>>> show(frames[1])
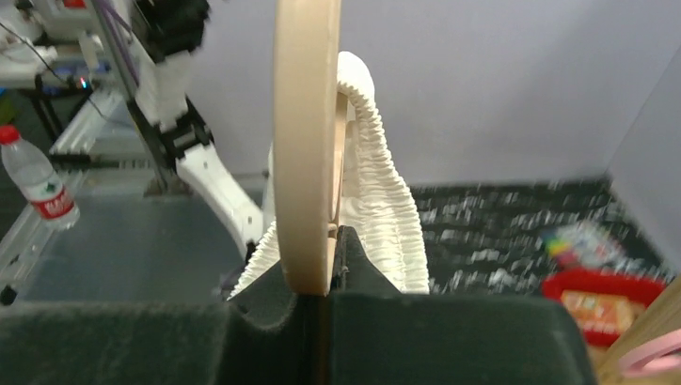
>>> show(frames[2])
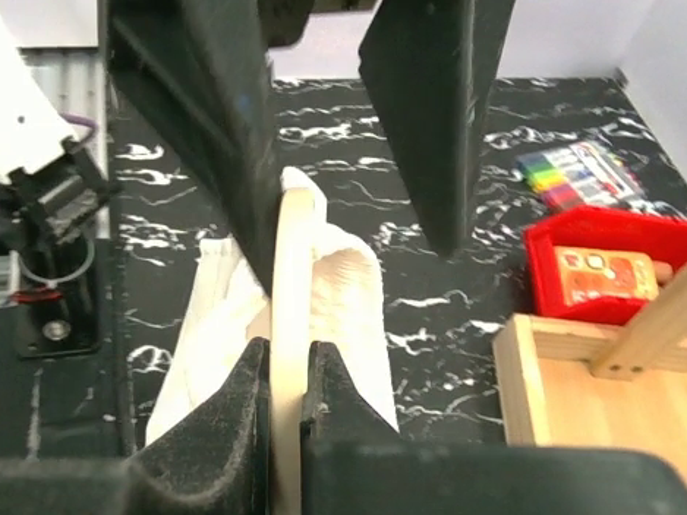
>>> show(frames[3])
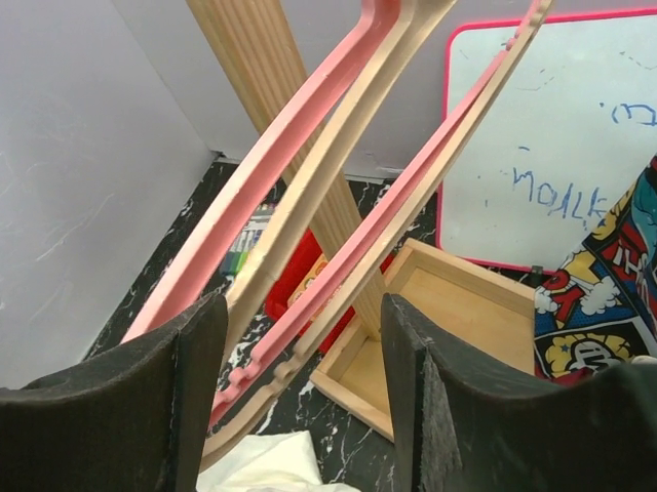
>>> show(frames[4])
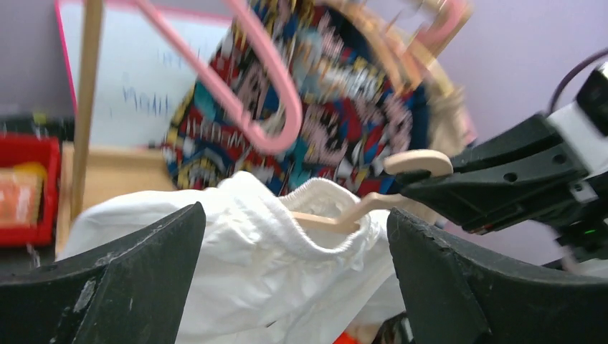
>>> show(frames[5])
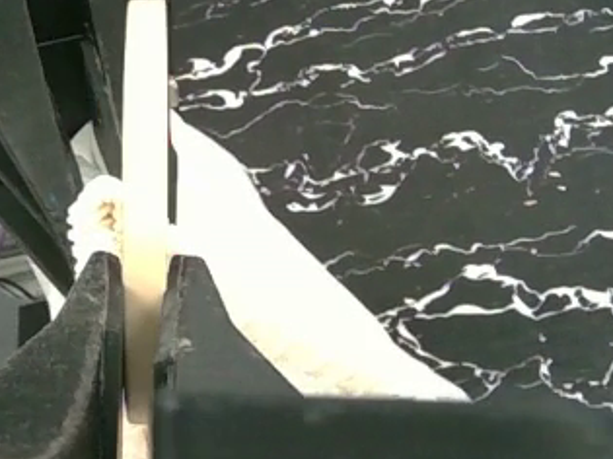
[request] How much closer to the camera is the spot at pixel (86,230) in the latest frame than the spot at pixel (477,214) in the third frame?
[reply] 40.4 centimeters.
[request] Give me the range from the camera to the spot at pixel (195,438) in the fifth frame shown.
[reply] About 3.4 centimeters.
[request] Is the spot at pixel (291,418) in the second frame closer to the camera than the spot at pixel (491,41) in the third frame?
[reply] Yes.
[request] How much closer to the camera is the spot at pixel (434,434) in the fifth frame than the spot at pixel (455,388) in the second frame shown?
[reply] 55.4 centimeters.
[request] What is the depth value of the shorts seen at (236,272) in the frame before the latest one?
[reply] About 27.1 centimeters.
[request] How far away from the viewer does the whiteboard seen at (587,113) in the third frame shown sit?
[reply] About 49.3 centimeters.
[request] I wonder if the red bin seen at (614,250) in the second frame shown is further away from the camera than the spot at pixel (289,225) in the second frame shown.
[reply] Yes.
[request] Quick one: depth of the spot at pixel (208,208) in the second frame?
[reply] About 66.4 centimeters.
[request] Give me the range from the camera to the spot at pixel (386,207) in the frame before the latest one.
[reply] About 27.2 centimeters.
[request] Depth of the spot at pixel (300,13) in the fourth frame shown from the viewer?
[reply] About 51.5 centimeters.
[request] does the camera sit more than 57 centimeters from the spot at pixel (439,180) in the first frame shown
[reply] Yes.
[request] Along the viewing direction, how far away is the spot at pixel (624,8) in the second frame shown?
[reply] About 89.0 centimeters.
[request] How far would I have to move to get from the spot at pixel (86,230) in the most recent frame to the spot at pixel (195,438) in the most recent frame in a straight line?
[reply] About 15.9 centimeters.
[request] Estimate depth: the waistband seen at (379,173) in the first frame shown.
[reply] About 18.1 centimeters.
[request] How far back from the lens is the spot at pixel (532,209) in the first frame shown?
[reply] About 87.6 centimeters.
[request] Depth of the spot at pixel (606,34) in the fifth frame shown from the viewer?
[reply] About 65.9 centimeters.
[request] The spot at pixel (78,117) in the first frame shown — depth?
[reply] About 106.8 centimeters.
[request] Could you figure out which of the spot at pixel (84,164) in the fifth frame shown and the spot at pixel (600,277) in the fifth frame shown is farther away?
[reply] The spot at pixel (600,277) in the fifth frame shown.
